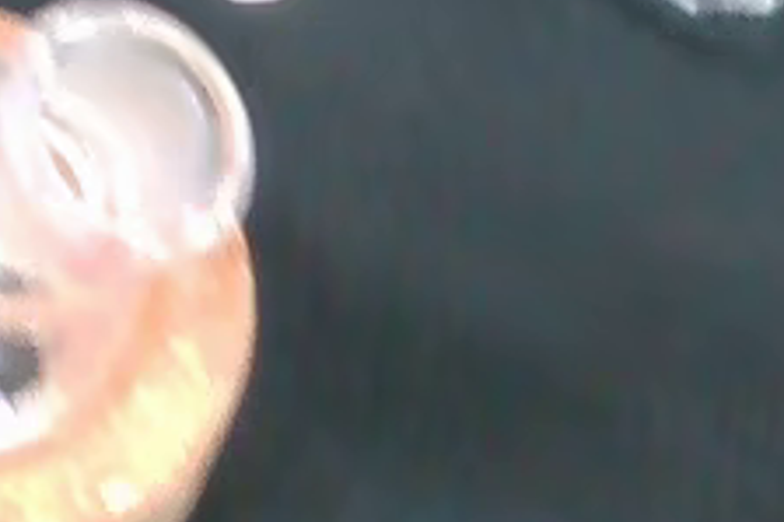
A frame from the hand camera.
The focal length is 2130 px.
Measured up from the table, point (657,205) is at 0.0 centimeters.
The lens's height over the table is 26.6 centimeters.
